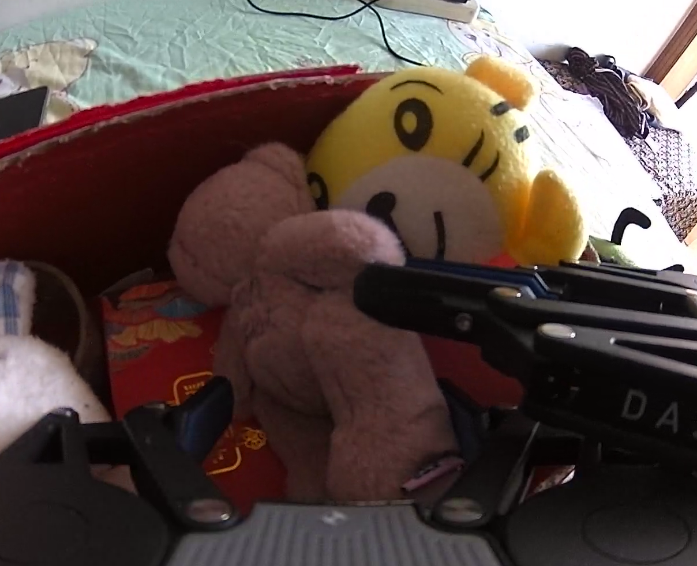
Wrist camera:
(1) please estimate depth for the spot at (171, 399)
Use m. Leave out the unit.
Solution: 0.173
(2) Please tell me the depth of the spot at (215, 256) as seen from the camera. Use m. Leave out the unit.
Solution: 0.151
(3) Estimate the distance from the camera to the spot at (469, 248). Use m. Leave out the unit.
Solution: 0.158
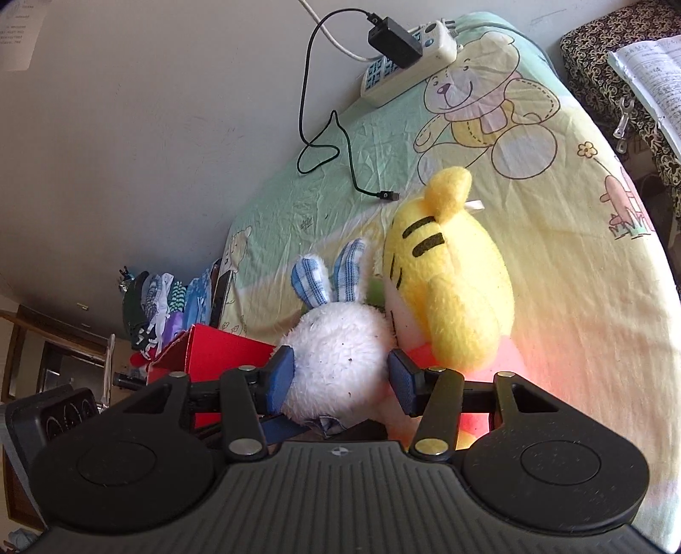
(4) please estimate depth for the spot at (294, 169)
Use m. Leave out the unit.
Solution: 0.601
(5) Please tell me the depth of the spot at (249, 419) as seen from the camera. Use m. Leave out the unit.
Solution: 0.067
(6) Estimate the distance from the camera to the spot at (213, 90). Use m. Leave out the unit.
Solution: 0.479
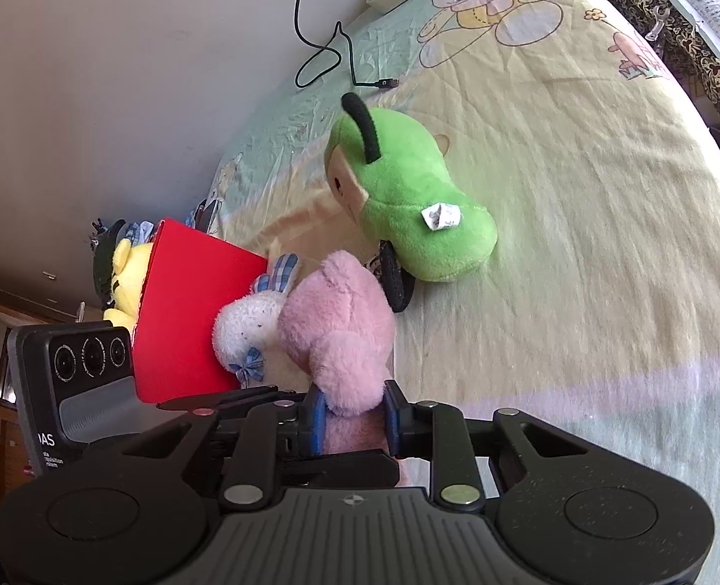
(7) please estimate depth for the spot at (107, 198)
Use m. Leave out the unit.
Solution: 0.932
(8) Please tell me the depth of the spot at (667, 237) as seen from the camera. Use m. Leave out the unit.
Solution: 0.122
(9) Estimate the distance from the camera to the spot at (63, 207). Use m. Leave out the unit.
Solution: 0.951
